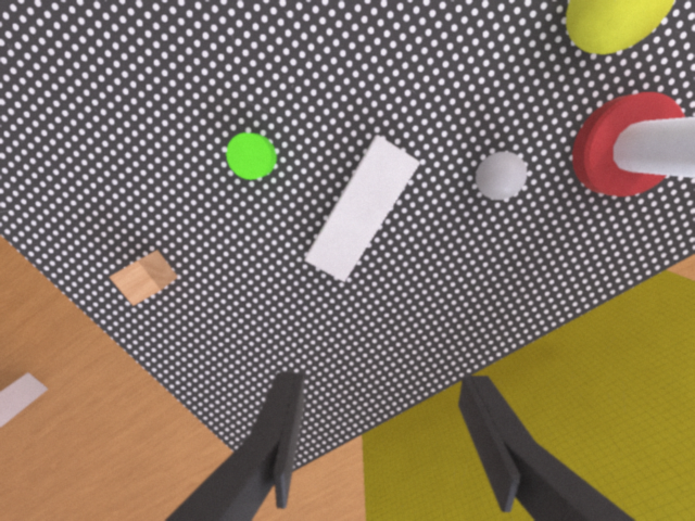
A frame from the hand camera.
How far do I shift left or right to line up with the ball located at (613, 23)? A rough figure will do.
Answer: Estimate: 18 centimetres to the right.
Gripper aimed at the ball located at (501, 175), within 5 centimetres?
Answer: no
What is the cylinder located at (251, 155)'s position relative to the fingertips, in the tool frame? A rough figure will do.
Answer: To get to the cylinder located at (251, 155): 10 centimetres to the left, 5 centimetres up and 24 centimetres forward.
